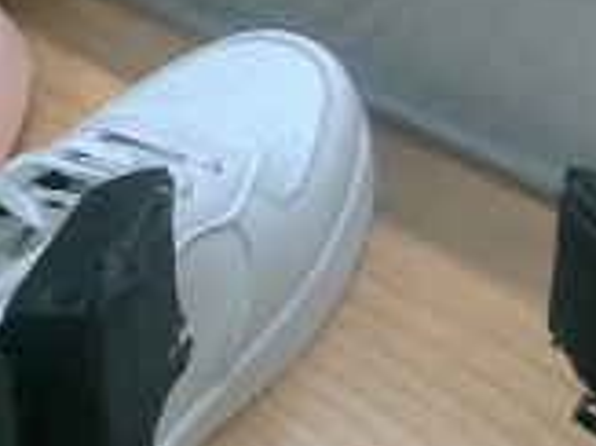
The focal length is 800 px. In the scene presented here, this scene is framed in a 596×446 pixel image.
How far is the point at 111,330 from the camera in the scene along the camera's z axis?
7.6 centimetres

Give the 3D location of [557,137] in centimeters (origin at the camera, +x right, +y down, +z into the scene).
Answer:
(10.3, -3.4, 31.4)

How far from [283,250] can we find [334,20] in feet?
0.602

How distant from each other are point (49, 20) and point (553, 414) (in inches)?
11.74

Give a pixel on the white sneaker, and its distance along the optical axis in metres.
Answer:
(235, 173), 0.219 metres

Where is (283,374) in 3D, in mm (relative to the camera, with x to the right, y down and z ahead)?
(-5, 47, 253)

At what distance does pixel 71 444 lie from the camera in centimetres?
7.5

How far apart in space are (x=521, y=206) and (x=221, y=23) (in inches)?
6.60

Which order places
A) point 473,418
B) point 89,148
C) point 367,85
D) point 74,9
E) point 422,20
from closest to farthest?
1. point 89,148
2. point 473,418
3. point 367,85
4. point 422,20
5. point 74,9

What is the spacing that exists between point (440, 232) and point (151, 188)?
198 mm

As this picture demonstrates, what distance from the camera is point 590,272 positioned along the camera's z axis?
9.1cm

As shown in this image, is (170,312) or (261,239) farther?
(261,239)

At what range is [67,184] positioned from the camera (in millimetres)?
209

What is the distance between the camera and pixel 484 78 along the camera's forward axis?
1.114ft

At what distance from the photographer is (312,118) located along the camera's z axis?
249mm

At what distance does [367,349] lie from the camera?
0.257m

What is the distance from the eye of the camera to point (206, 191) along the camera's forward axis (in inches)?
8.28

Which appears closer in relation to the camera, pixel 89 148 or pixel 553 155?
pixel 89 148
